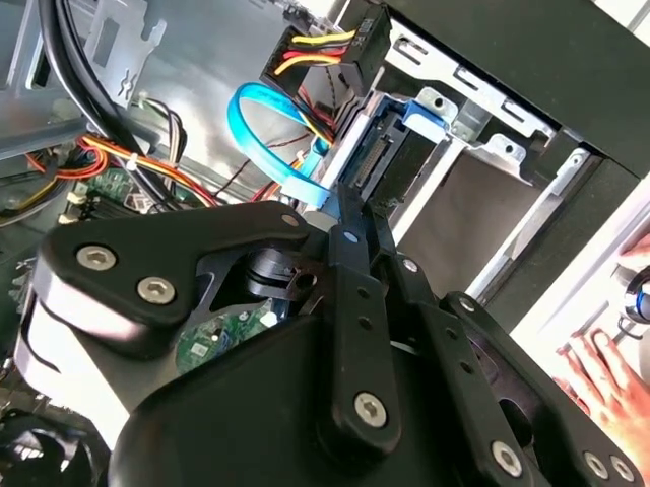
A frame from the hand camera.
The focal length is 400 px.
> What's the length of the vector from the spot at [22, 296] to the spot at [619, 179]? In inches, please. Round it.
They're about 15 in apart.
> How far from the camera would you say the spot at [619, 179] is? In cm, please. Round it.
Its depth is about 15 cm.
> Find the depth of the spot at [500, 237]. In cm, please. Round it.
About 20 cm from the camera.
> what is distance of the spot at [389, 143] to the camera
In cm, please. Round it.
It's roughly 17 cm from the lens.
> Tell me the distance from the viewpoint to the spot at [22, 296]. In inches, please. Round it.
About 12 in.
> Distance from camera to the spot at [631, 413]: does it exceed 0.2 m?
yes
